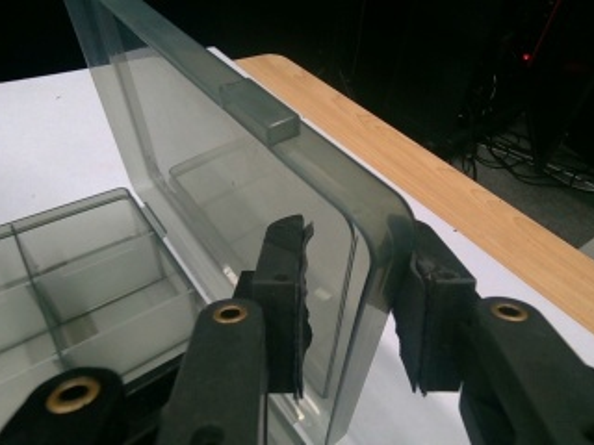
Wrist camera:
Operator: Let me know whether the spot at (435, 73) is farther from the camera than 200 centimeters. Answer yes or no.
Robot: No.
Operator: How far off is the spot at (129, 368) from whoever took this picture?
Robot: Estimated at 21.3 centimeters.
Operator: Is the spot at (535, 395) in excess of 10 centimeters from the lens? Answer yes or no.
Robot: No.
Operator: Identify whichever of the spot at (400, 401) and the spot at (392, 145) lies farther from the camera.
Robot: The spot at (392, 145) is further away.
